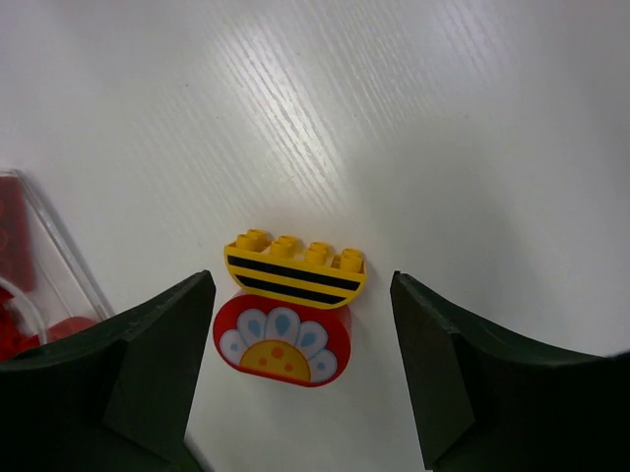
distance from camera to the flower at (283, 342)?
Answer:
0.173 meters.
Could you estimate how far the spot at pixel (156, 263) is from the camera?
Answer:
0.207 meters.
I want to know how far the spot at pixel (295, 300) is from the camera.
Answer:
0.169 meters.
I want to know how far the spot at pixel (437, 344) is from the camera.
Answer:
0.096 meters.
I want to know how far the spot at pixel (237, 55) is from the camera.
Answer:
0.185 meters.
Depth estimate for the spot at pixel (400, 190), please.
Answer:
0.186 meters.
